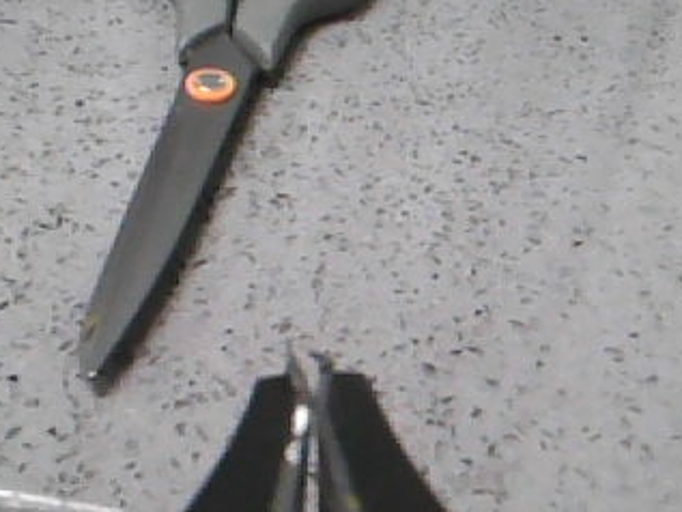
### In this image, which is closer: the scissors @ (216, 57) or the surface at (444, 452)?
The surface at (444, 452).

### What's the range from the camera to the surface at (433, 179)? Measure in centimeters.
Approx. 21.1 centimeters.

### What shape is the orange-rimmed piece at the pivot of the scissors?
Round, slightly oval

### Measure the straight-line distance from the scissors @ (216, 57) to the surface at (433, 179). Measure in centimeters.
Approx. 5.3 centimeters.

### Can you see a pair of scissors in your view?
Yes, a pair of scissors is in view.

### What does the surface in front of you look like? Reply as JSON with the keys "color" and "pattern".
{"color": "light grey", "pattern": "dark speckles"}

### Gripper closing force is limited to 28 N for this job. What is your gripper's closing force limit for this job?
28 N

